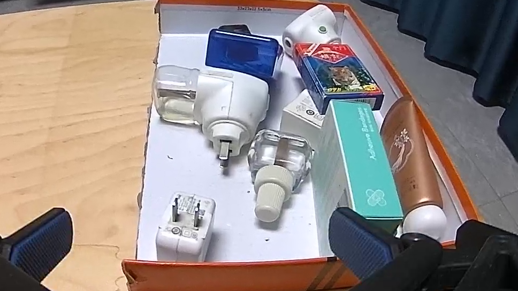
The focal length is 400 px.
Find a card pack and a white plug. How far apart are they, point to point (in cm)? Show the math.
Card pack: at (337, 75), depth ~ 34.2 cm
White plug: at (184, 226), depth ~ 22.5 cm
Offset across the image ~ 16.6 cm
Depth offset = 34.2 - 22.5 = 11.7 cm
Straight-line distance = sqrt(offset across the image**2 + depth offset**2) = sqrt(16.6**2 + 11.7**2) = 20.3 cm
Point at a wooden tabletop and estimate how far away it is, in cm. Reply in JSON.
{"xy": [6, 103], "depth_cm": 37.6}
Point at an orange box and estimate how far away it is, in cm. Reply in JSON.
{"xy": [235, 277], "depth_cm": 21.7}
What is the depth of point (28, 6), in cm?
141.5
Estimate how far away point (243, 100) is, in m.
0.311
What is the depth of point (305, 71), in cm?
35.1
